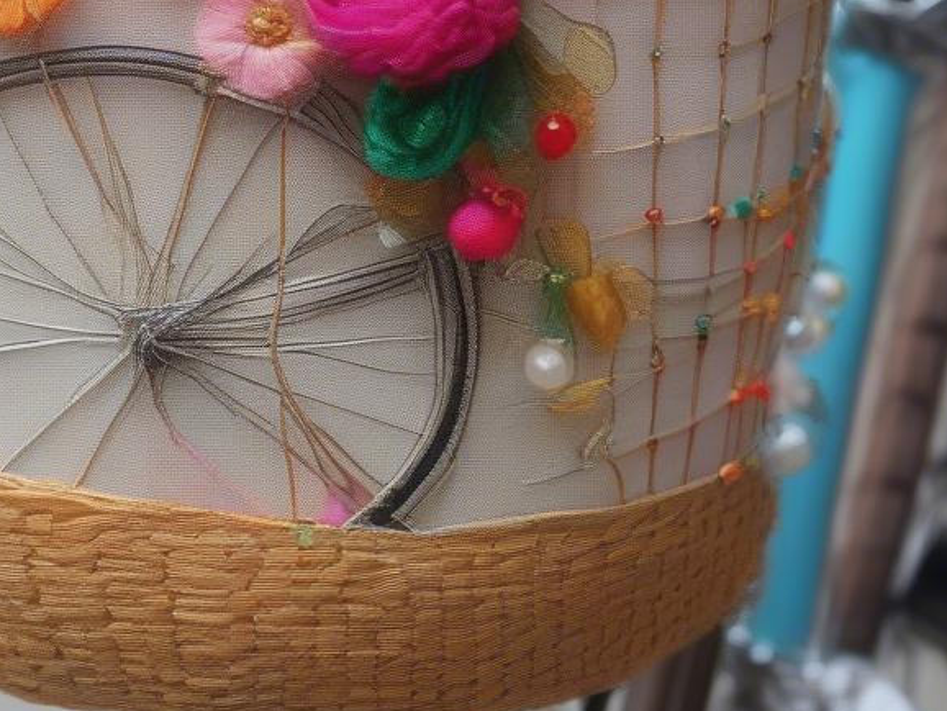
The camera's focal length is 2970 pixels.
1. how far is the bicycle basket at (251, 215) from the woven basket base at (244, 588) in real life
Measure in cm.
approx. 9.2 cm
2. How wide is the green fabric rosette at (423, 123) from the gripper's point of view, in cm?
approx. 3.2 cm
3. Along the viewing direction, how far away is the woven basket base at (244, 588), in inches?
approx. 28.1 in
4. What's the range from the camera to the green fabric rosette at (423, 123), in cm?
approx. 67.7 cm
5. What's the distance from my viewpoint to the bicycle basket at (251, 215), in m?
approx. 0.699 m
